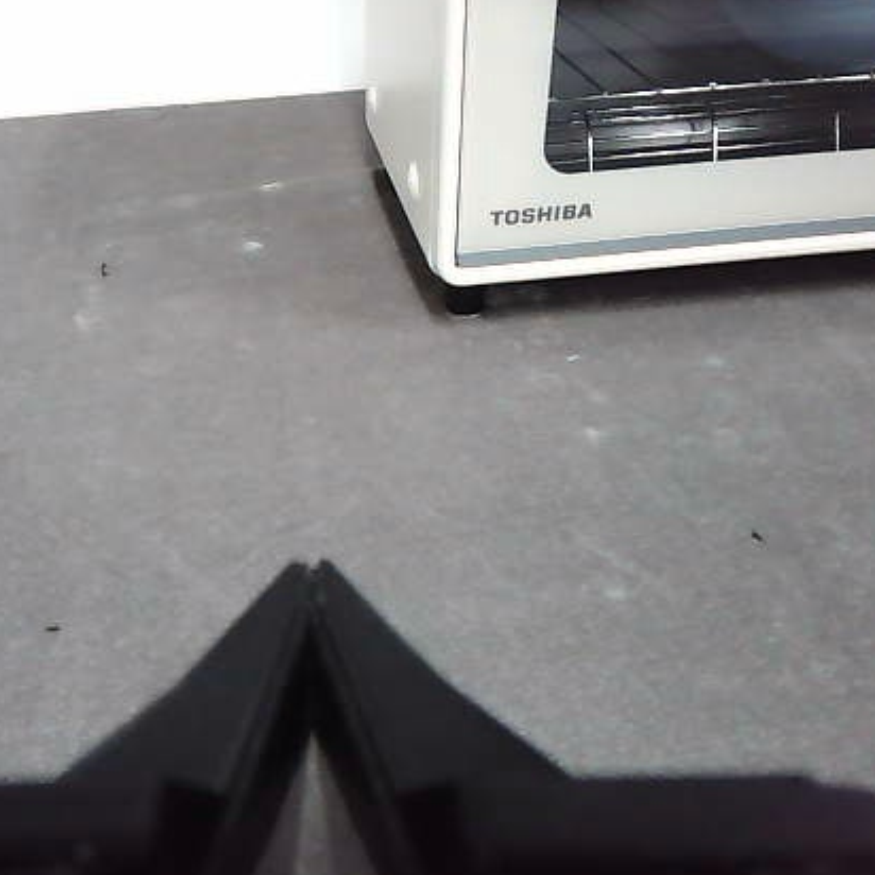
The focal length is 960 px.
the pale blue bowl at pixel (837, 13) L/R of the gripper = Right
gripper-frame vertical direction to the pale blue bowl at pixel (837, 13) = Up
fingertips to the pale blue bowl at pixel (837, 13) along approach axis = 11.1 in
